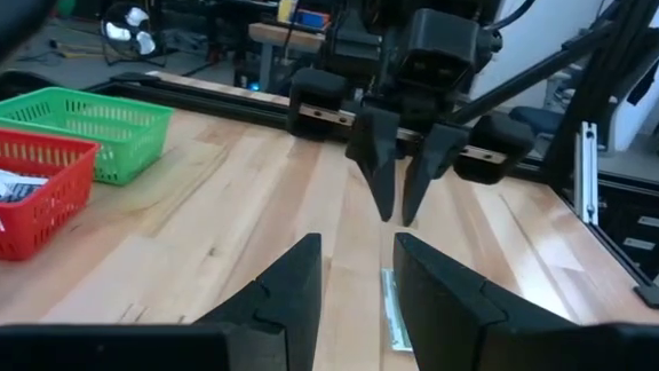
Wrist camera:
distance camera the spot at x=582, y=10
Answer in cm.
The estimated depth of the spot at x=582, y=10 from the camera is 324.0 cm.
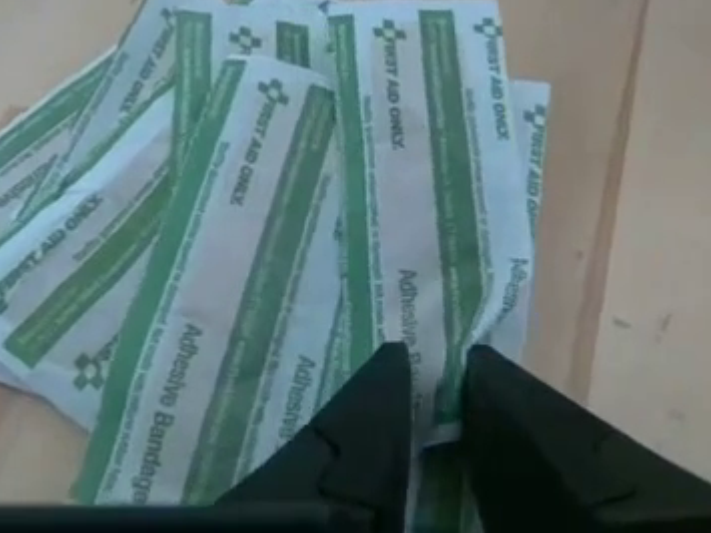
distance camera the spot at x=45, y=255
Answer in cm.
The estimated depth of the spot at x=45, y=255 from the camera is 11.3 cm.
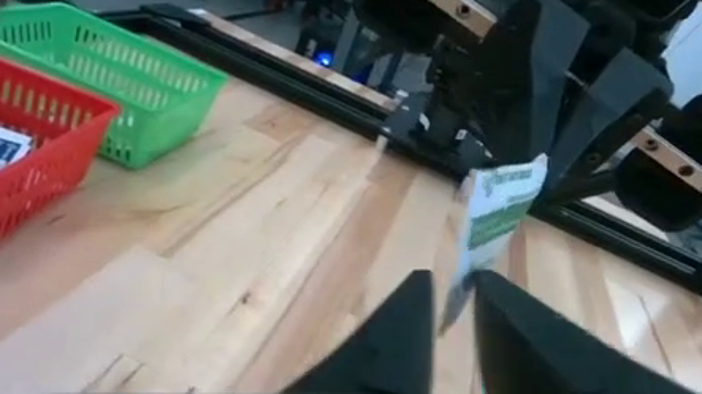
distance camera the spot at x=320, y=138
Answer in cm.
The estimated depth of the spot at x=320, y=138 from the camera is 55.0 cm.
